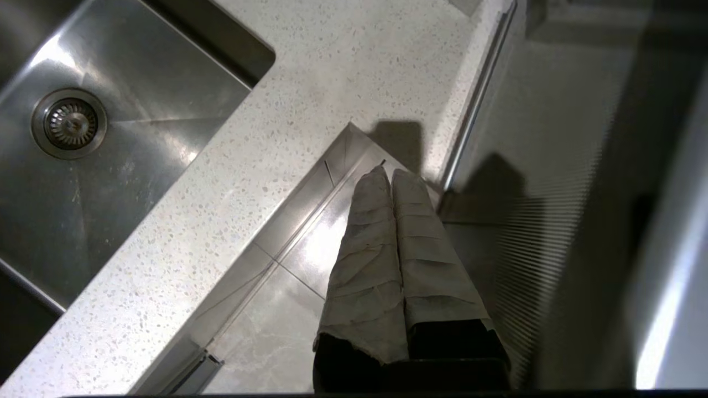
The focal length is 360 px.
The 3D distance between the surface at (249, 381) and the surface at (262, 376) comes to 46 mm.
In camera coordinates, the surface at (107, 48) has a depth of 561 mm.
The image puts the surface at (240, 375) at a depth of 1177 mm.
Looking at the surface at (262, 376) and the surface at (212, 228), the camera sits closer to the surface at (212, 228).
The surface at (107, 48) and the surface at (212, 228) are 439 mm apart.
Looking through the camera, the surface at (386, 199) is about 111 mm away.
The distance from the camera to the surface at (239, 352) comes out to 1177 mm.
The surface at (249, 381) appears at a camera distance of 1176 mm.
